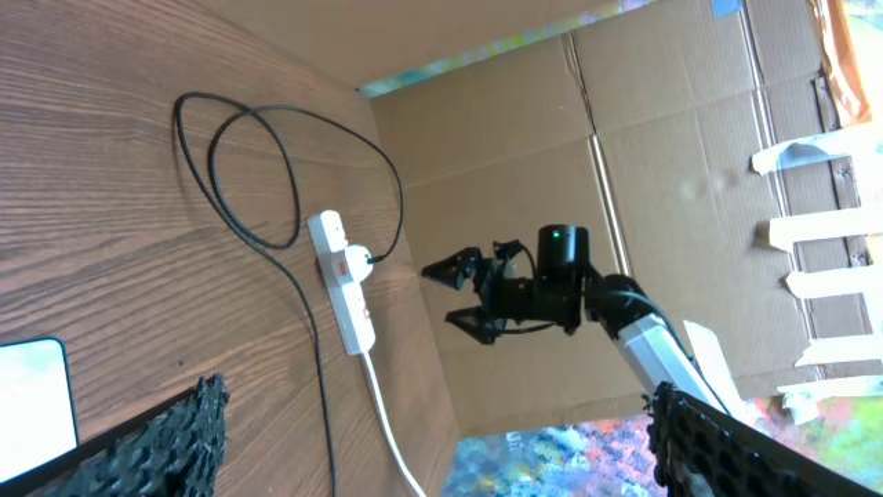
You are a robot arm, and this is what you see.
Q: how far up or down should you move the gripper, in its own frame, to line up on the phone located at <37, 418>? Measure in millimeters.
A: Down 131 mm
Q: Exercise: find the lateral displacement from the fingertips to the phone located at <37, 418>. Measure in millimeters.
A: Left 236 mm
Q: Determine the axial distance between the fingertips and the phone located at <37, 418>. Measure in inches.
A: 4.7 in
